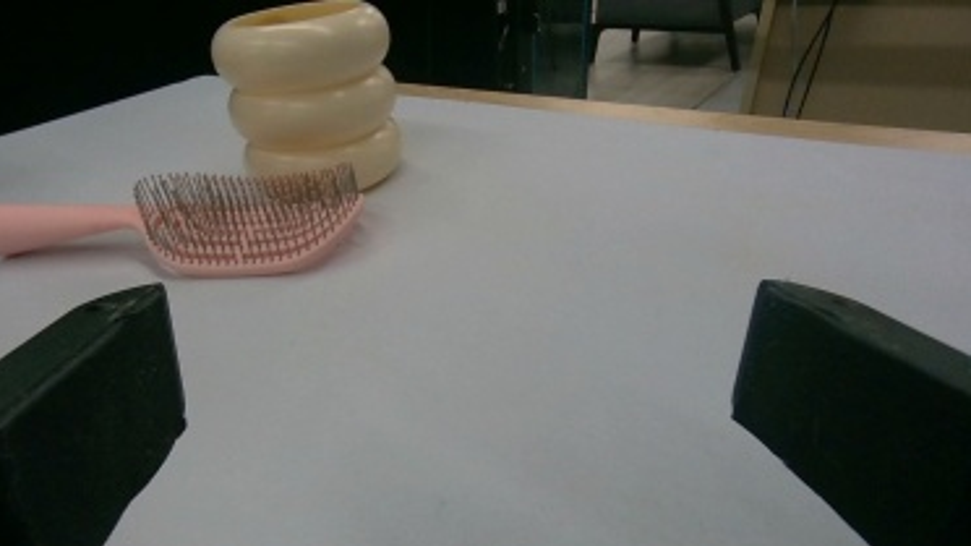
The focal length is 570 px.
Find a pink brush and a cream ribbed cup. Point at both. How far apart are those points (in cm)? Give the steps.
Pink brush: at (223, 225), depth ~ 29.4 cm
Cream ribbed cup: at (296, 53), depth ~ 29.5 cm
Gap across the image ~ 9.8 cm
Depth gap = 29.5 - 29.4 = 0.1 cm
Distance = sqrt(gap across the image**2 + depth gap**2) = sqrt(9.8**2 + 0.1**2) = 9.8 cm
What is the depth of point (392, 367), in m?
0.213
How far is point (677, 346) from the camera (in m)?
0.204
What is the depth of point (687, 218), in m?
0.278
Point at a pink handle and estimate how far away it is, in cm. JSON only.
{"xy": [16, 228], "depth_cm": 31.4}
